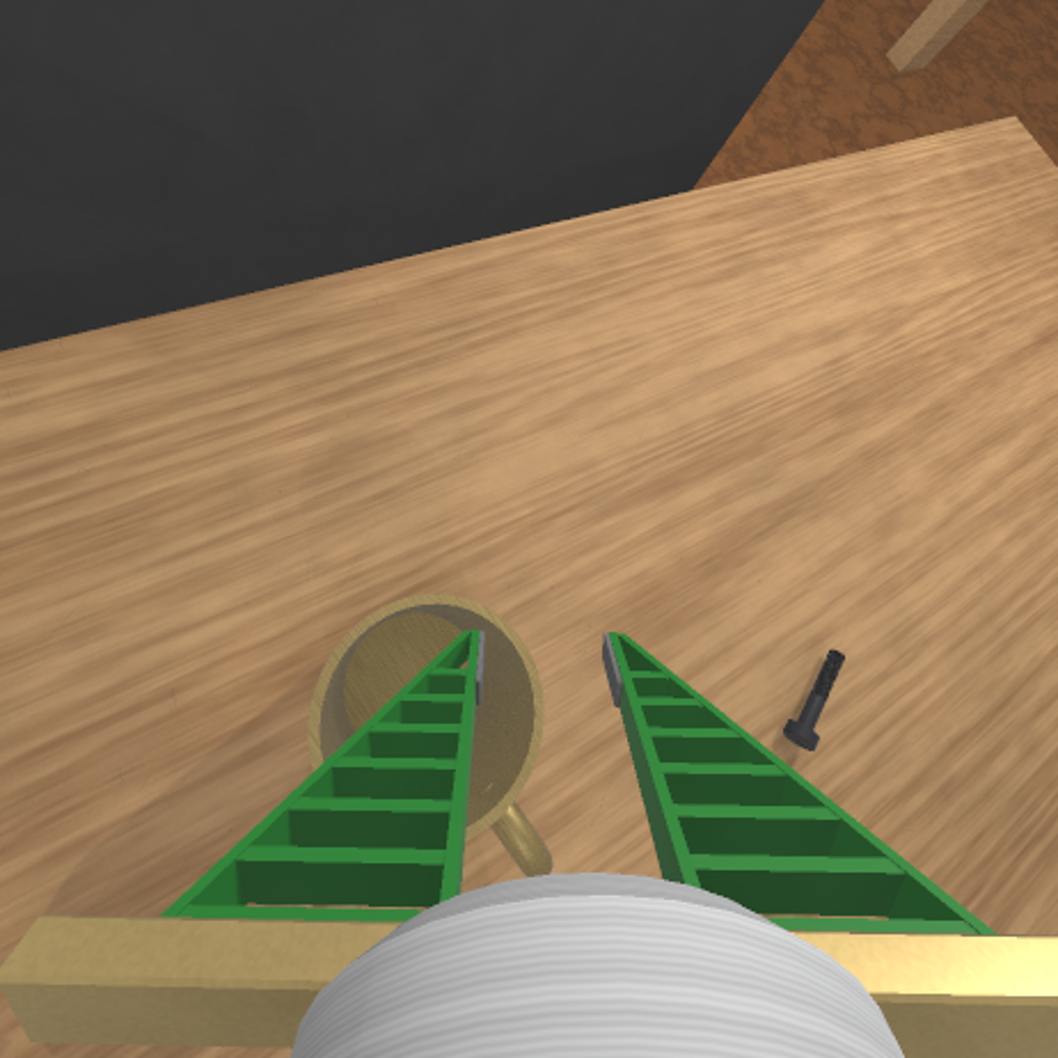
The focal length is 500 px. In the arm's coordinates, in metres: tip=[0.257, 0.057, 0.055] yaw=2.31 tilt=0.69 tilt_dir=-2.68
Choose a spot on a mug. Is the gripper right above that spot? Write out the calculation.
Mug: pixel (495, 720)
Spot straight below the gripper: (459, 635)
Offset right in the picture ≈ 0.008 m
Offset up in the picture ≈ -0.029 m
Picture right, in the arm's axes = (cos(yaw), sin(yaw)) = (cos(2.31), sin(2.31)) = (-0.674, 0.739)
Picture up, in the arm's axes = (-sin(yaw), cos(yaw)) = (-0.739, -0.674)
Move = offset right × picture right + offset up × picture up = 0.008 × (-0.674, 0.739) + (-0.029) × (-0.739, -0.674) = (0.016, 0.025) m
Goal = tip + move = (0.257, 0.057) + (0.016, 0.025) = (0.273, 0.082) m
Length of the move = √(0.016² + 0.025²) = 0.030 m
Lined up (within 0.02 m)? 0.030 ≥ 0.02, so no
